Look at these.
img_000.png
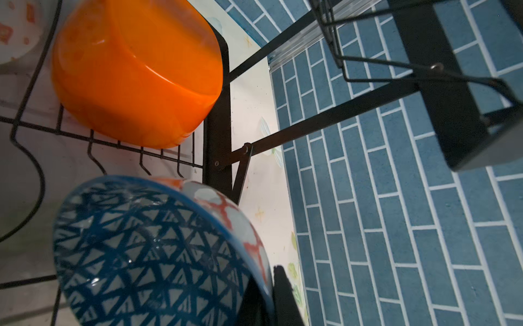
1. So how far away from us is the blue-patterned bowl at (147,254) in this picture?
12.5 cm
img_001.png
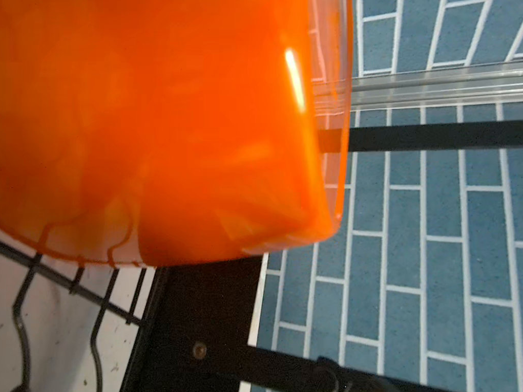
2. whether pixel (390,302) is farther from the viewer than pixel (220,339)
yes
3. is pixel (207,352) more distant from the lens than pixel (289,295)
no
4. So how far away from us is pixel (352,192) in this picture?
51.3 cm
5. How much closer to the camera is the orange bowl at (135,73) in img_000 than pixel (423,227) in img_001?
35.5 cm
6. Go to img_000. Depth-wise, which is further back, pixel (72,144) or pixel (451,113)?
pixel (72,144)
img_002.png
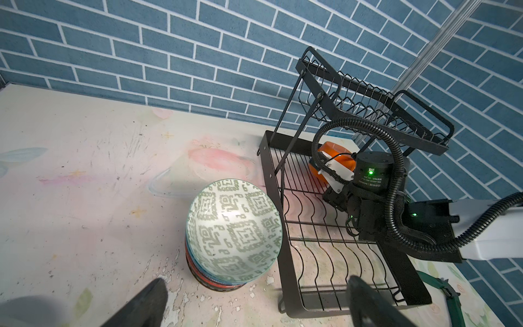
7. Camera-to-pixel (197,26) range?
45.7 cm
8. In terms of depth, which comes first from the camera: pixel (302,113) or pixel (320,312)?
pixel (320,312)
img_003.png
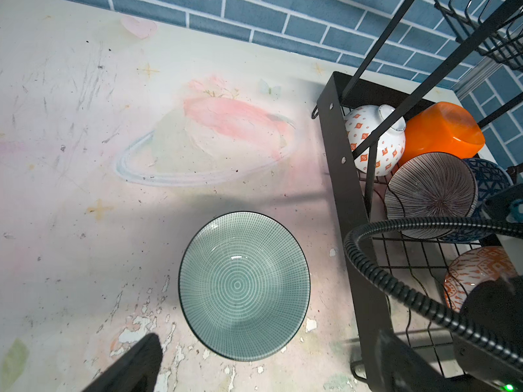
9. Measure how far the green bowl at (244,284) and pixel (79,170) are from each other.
22.5 cm
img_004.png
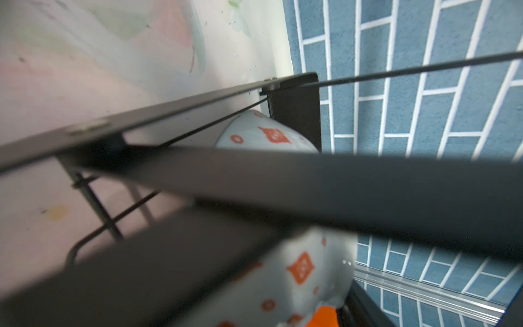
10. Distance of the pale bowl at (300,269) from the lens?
5.7 cm
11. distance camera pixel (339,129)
34.5 cm
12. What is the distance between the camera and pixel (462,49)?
22.1 cm
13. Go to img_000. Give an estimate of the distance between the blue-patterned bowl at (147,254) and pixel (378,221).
40.1 cm
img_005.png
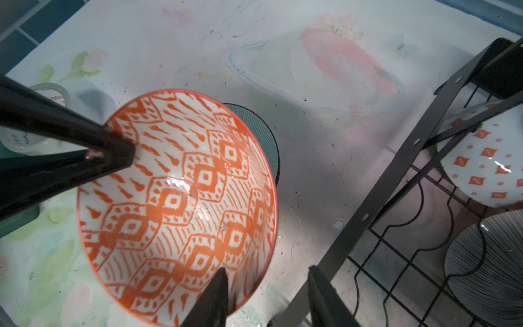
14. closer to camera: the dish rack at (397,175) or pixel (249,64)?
the dish rack at (397,175)
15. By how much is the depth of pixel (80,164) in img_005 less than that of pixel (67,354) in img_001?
3.4 cm
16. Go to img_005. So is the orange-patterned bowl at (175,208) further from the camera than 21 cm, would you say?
no
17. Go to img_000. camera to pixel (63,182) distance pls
14.3 cm
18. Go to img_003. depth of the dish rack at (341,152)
30.8 cm
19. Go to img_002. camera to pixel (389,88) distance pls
74.5 cm
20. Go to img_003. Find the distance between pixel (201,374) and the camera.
20.4 cm
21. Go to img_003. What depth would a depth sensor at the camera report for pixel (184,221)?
26.6 cm
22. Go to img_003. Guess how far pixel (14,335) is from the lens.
18.3 cm
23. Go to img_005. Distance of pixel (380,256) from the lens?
21.8 cm
